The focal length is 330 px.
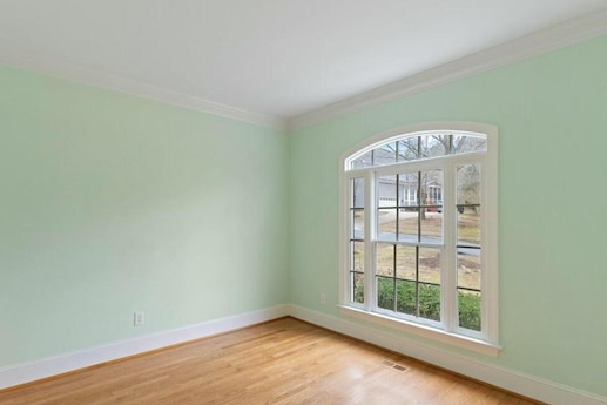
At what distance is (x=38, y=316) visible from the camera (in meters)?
2.67

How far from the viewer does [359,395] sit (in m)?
2.53

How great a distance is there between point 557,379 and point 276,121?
3.86 m

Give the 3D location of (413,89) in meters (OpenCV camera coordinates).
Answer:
(1.06, -1.08, 3.34)

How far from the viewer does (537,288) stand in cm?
255

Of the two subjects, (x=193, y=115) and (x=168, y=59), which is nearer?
(x=168, y=59)

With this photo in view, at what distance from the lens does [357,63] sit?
3.02m

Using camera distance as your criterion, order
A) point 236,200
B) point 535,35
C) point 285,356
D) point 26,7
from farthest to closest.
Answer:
point 236,200 → point 285,356 → point 535,35 → point 26,7

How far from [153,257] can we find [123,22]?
2.11 m

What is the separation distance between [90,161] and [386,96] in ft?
9.67

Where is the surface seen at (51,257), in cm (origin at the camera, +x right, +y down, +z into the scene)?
(-218, 48, 276)

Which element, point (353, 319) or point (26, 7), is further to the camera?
point (353, 319)

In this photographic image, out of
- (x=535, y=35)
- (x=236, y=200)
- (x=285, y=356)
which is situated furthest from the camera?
(x=236, y=200)

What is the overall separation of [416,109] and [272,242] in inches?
93.3

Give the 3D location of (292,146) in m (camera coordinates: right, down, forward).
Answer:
(-0.16, -0.77, 4.67)

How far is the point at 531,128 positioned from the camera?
2.65 meters

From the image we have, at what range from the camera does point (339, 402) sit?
242 cm

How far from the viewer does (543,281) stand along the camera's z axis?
2532mm

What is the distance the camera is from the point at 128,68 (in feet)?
9.86

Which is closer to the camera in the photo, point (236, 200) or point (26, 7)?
point (26, 7)

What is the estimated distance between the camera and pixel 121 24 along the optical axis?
7.68 ft

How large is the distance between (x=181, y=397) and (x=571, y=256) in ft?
9.95

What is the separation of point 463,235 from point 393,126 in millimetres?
1286
